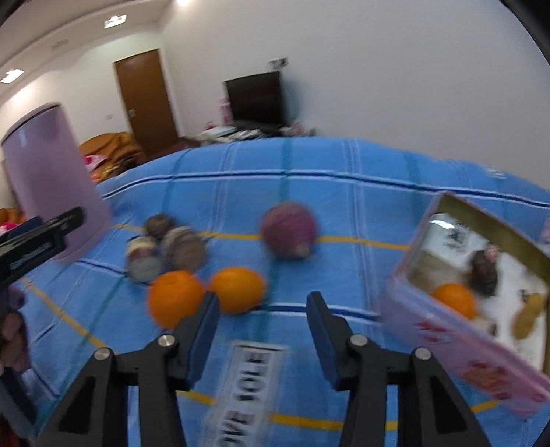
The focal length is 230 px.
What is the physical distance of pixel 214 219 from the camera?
25.6 cm

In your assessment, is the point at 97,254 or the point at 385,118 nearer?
the point at 97,254

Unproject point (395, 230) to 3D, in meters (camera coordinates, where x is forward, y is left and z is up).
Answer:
(0.213, -0.127, -0.005)

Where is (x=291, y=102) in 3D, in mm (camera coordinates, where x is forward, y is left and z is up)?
(1593, -136, 955)

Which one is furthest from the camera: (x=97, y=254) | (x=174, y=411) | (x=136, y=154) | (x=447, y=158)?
(x=136, y=154)

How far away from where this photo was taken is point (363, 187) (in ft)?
0.775

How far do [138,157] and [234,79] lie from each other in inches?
75.80

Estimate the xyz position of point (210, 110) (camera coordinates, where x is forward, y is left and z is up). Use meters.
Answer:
(2.667, 0.829, 1.524)

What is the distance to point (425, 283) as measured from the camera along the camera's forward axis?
0.156 m

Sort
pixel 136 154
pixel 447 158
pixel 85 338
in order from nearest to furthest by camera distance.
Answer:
pixel 85 338
pixel 447 158
pixel 136 154

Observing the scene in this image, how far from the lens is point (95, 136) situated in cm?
278.6

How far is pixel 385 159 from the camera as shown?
0.239 m

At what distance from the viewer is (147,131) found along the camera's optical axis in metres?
3.558

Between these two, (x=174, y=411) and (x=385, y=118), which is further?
(x=385, y=118)

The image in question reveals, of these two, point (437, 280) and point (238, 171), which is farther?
point (238, 171)

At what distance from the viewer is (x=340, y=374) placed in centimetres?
6.0

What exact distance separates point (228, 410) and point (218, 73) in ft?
9.178

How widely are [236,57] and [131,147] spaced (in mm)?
2066

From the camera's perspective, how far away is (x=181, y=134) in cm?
403.9

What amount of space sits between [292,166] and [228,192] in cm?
8.1

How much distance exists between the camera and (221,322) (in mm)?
154

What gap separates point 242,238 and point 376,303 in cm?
14.4

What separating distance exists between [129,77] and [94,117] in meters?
0.961
